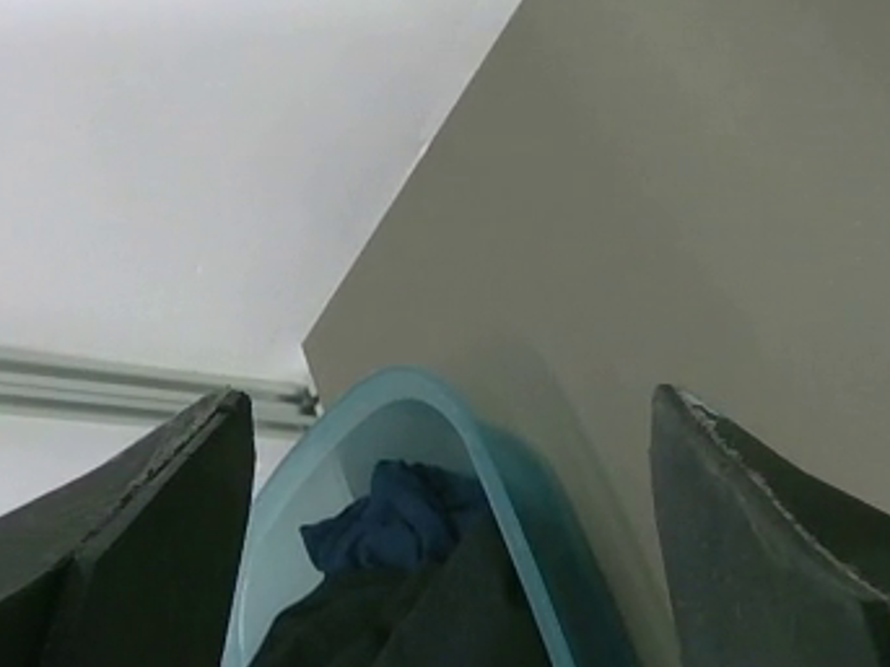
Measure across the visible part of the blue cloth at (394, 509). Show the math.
Physical size ≈ 5.5 cm
Edge pixels: (393, 460), (397, 569)
Apparent size = √((397 - 393)² + (569 - 460)²) = 109 px
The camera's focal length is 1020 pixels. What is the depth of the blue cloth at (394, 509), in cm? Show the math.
Depth = focal length · physical size / apparent size = 1020 · 5.5 / 109 = 51.5 cm
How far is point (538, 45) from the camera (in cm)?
56.8
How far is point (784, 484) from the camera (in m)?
0.103
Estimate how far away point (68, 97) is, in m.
0.536
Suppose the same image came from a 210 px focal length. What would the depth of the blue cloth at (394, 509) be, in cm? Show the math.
Depth = focal length · physical size / apparent size = 210 · 5.5 / 109 = 10.6 cm
